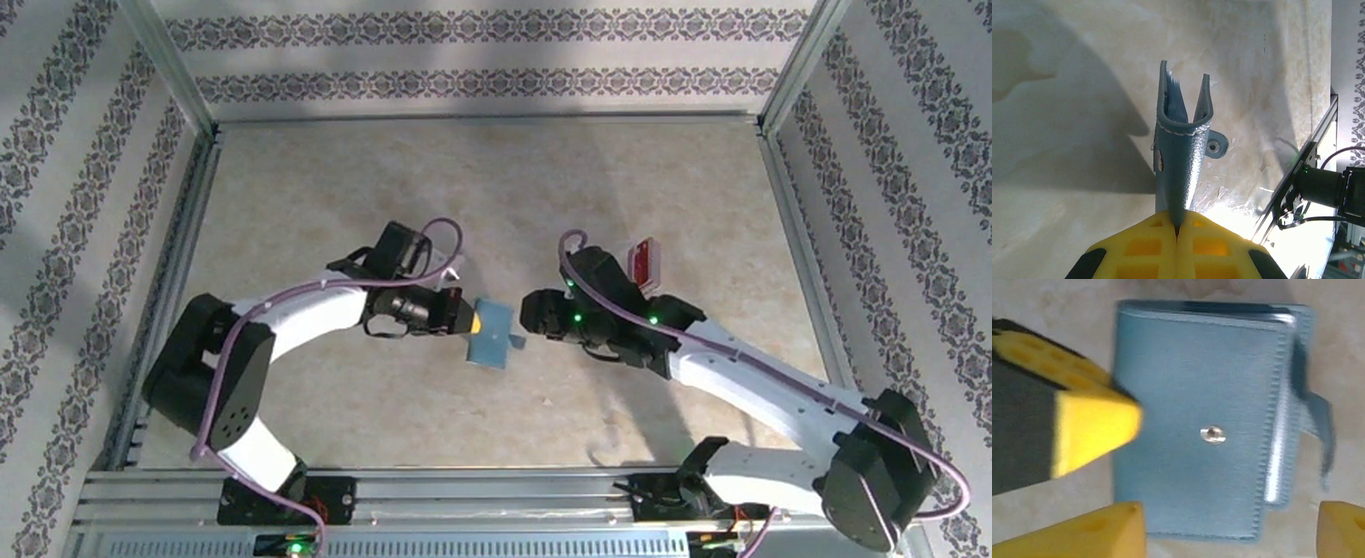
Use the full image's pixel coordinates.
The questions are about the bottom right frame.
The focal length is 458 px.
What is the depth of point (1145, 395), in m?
0.19
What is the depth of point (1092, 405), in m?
0.17
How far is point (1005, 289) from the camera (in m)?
0.37
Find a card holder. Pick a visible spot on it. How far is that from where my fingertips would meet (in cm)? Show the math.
Where the fingertips would meet: at (1231, 524), depth ≈ 9.3 cm
Card holder: at (1200, 417), depth ≈ 18.7 cm
Forward = object depth - fingertip depth = 18.7 - 9.3 = 9.4 cm
Right of the fingertips ≈ -1.2 cm
Down from the fingertips ≈ -0.9 cm
Total distance = √(forward² + right² + down²) = √(9.4² + (-1.2)² + (-0.9)²) = 9.5 cm
